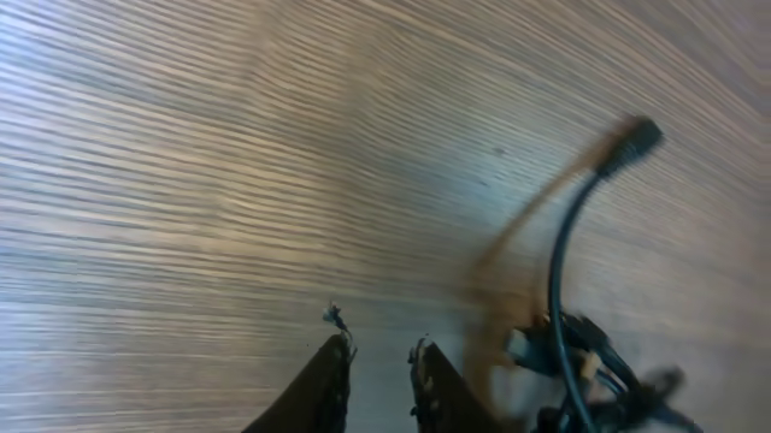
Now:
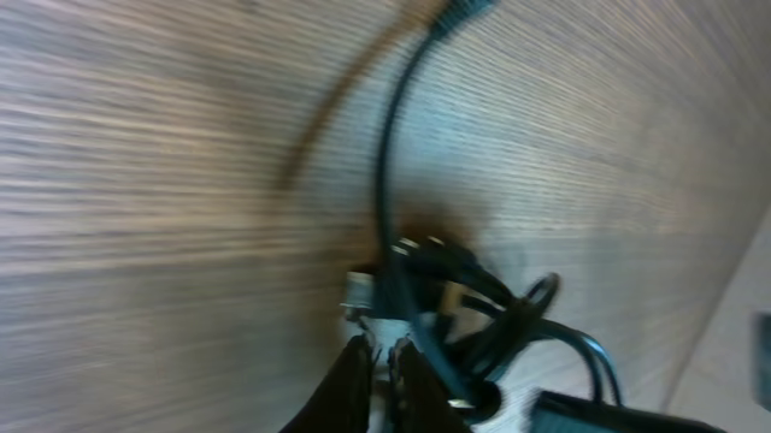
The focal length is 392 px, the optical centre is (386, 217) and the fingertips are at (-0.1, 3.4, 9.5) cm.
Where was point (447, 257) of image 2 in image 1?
[589, 334]
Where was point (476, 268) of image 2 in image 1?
[609, 349]
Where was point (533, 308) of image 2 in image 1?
[656, 394]
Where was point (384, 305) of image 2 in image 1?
[538, 359]
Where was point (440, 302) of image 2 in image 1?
[582, 368]
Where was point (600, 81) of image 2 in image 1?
[720, 205]
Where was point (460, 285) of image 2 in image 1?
[597, 360]
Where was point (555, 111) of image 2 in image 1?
[679, 227]
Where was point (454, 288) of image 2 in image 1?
[593, 360]
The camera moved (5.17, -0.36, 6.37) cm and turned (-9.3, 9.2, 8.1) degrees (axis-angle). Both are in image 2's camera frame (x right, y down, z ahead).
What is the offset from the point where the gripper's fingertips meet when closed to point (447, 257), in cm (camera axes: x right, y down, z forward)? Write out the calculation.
Match in image 1: (589, 334)
Lens distortion: small
Corrected for the turn = (589, 334) rotated by (9.3, -9.2, -8.1) degrees = (519, 240)
Shift in x = 519 − 447 = 72 px
Pixels from centre = 519 − 386 = 133 px
Depth = (focal length × move right − pixels from centre × move ahead) ÷ shift = (392 × 5.17 − 133 × 6.37) ÷ 72 = (2026.64 − 847.21) ÷ 72 = 1179.43 ÷ 72 = 16.4 cm
Right of the camera = (x − centre x) × depth ÷ focal length = (447 − 386) × 16.4 ÷ 392 = 2.6 cm
Down from the camera = (y − centre y) × depth ÷ focal length = (257 − 217) × 16.4 ÷ 392 = 1.7 cm
Offset = (right, down, depth) − fingertips = (2.6, 1.7, 16.4) − (-0.1, 3.4, 9.5) = (2.7, -1.7, 6.9) cm
If I closed now, would that point be between the fingertips? no
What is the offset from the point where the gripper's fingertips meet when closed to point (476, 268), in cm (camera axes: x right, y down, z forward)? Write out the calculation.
Match in image 1: (609, 349)
Lens distortion: small
Corrected for the turn = (609, 349) rotated by (9.3, -9.2, -8.1) degrees = (537, 250)
Shift in x = 537 − 476 = 61 px
Pixels from centre = 537 − 386 = 151 px
Depth = (focal length × move right − pixels from centre × move ahead) ÷ shift = (392 × 5.17 − 151 × 6.37) ÷ 61 = (2026.64 − 961.87) ÷ 61 = 1064.77 ÷ 61 = 17.5 cm
Right of the camera = (x − centre x) × depth ÷ focal length = (476 − 386) × 17.5 ÷ 392 = 4.0 cm
Down from the camera = (y − centre y) × depth ÷ focal length = (268 − 217) × 17.5 ÷ 392 = 2.3 cm
Offset = (right, down, depth) − fingertips = (4.0, 2.3, 17.5) − (-0.1, 3.4, 9.5) = (4.1, -1.1, 8.0) cm
If I closed now, would that point be between the fingertips? no
